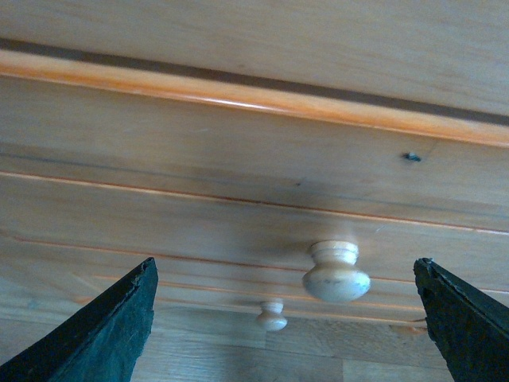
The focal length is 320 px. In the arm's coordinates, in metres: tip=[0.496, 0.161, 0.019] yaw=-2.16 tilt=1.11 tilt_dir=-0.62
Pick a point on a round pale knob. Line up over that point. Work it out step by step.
Round pale knob: pixel (336, 271)
Spot straight below the gripper: (236, 368)
Error right in the picture ≈ 0.022 m
Error up in the picture ≈ 0.003 m
Picture right, in the arm's axes = (cos(yaw), sin(yaw)) = (cos(-2.16), sin(-2.16)) = (-0.556, -0.831)
Picture up, in the arm's axes = (-sin(yaw), cos(yaw)) = (0.831, -0.556)
Move = error right * picture right + error up * picture up = 0.022 * (-0.556, -0.831) + 0.003 * (0.831, -0.556) = (-0.010, -0.020) m
Target = tip + move = (0.496, 0.161) + (-0.010, -0.020) = (0.486, 0.141) m
Length of the move = sqrt((-0.010)^2 + (-0.020)^2) = 0.022 m
Lined up already (within 0.02 m)? 0.022 >= 0.02, so no
